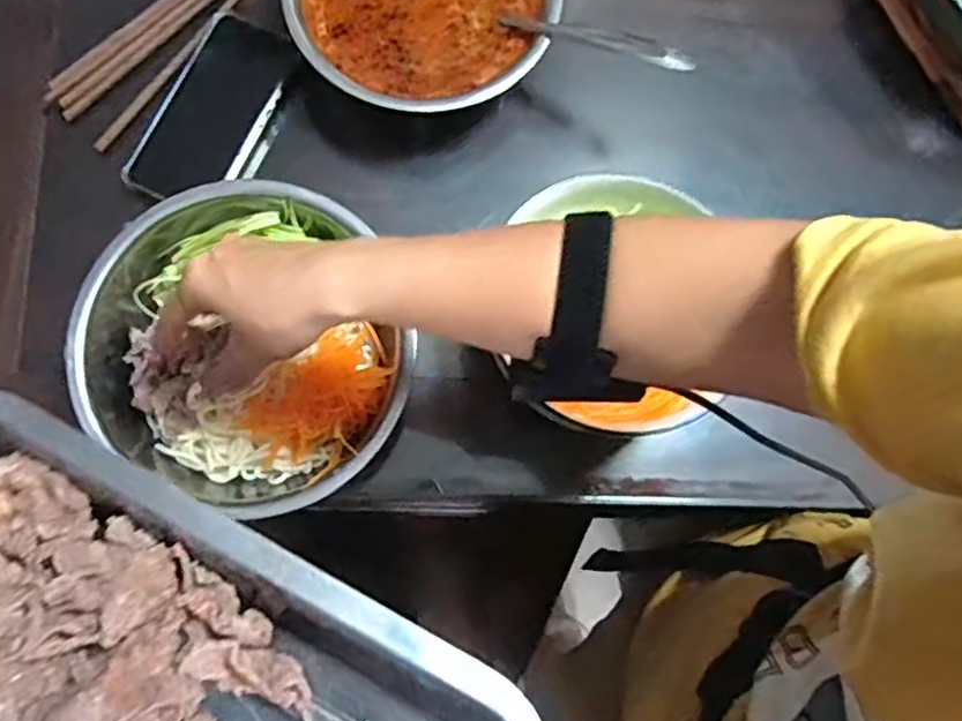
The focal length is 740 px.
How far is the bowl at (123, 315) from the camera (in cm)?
50.7
